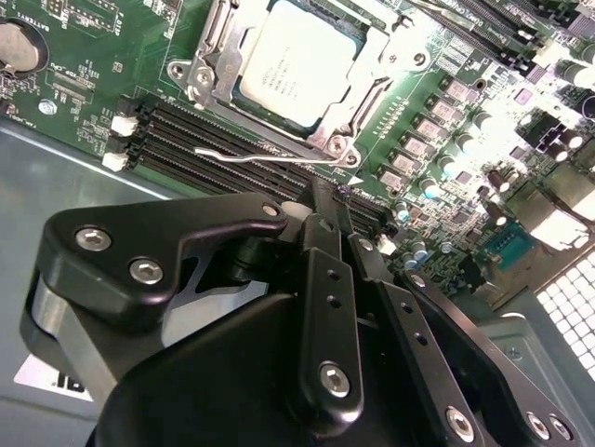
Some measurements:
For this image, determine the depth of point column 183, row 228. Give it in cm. 8.6
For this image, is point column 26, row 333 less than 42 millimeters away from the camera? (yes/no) No.
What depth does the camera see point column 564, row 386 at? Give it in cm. 16.2
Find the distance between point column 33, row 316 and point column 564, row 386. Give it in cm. 20.1
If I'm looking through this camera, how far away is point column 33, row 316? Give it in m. 0.075
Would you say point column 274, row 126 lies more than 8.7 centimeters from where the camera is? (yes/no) Yes.
